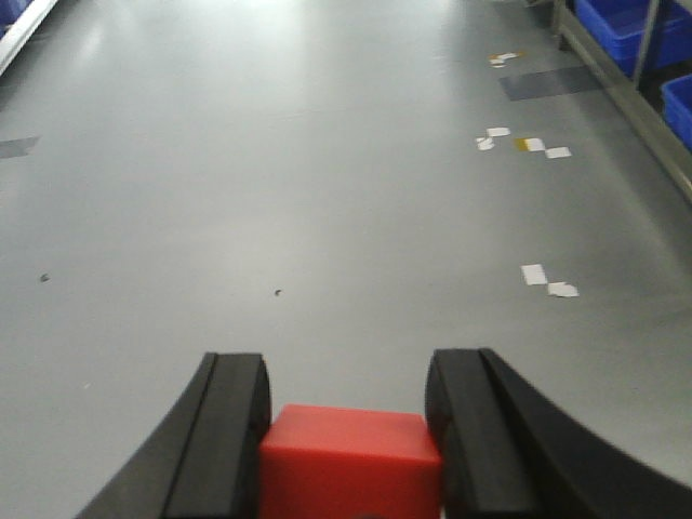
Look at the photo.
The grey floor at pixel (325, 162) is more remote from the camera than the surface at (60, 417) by 0.56 m.
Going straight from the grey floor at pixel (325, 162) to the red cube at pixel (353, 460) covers 1.75 m.
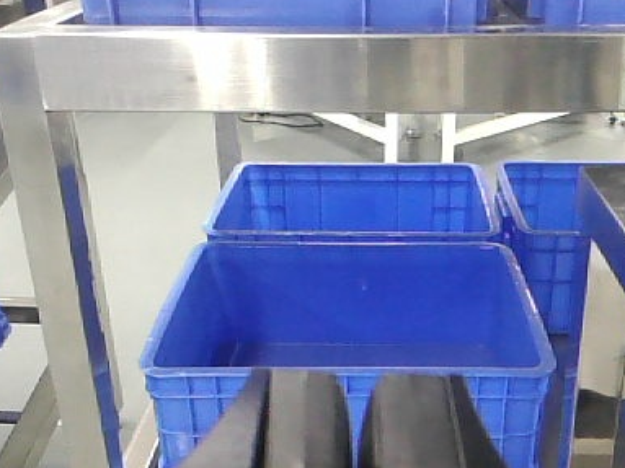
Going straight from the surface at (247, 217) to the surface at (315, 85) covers 0.75 m.
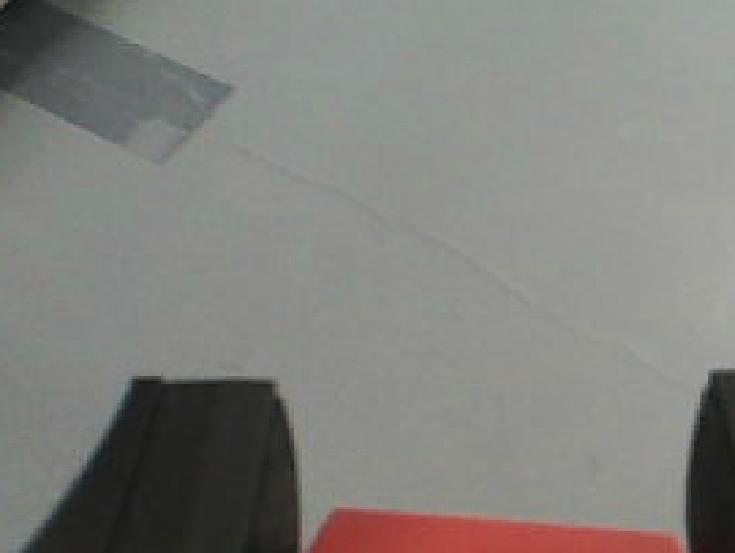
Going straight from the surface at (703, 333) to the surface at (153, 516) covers 1.25 m.
